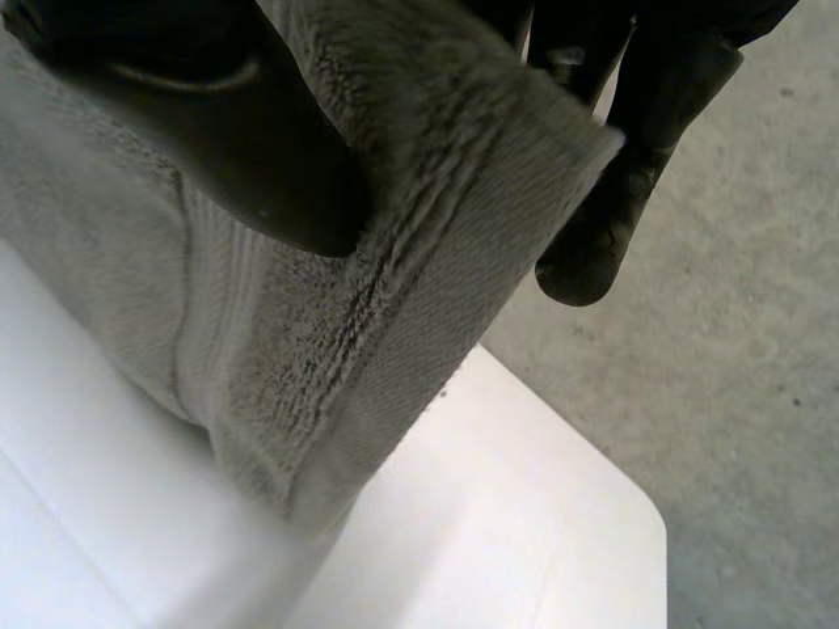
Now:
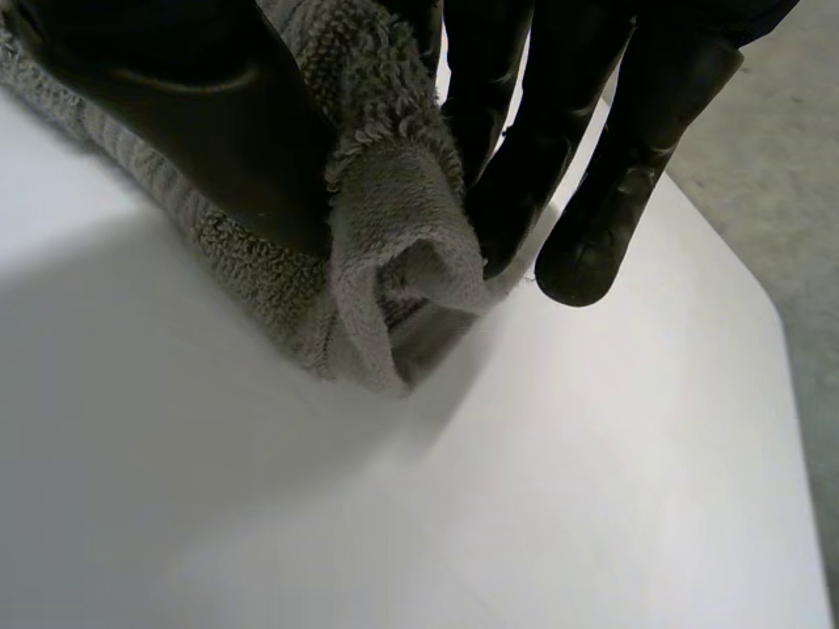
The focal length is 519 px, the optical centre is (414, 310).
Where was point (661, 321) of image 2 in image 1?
[525, 574]
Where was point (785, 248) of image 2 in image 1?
[657, 463]
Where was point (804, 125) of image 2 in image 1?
[640, 373]
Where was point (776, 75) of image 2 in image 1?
[611, 341]
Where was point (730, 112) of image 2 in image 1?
[588, 365]
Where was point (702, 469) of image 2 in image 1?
out of view
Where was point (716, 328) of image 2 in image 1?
[586, 561]
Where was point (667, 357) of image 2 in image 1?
[529, 608]
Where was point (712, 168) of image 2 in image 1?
[586, 405]
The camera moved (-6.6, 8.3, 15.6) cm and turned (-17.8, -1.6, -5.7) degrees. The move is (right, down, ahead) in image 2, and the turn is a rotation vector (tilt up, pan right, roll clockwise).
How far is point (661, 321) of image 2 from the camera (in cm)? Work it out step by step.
In image 1: (525, 574)
Lens distortion: small
Without the rotation = (525, 574) rotated by (17.8, 1.6, 5.7) degrees = (512, 404)
Disparity in x = 512 − 661 = -149 px
Pixels from centre = 512 − 414 = 98 px
Depth = (focal length × move right − pixels from centre × move ahead) ÷ disparity = (519 × (-6.6) − 98 × 15.6) ÷ (-149) = (-3425.4 − 1528.8) ÷ (-149) = -4954.2 ÷ (-149) = 33.2 cm
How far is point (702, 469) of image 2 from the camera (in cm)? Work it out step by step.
In image 1: out of view, so can't triangulate
Estimated depth ≈ 27.3 cm
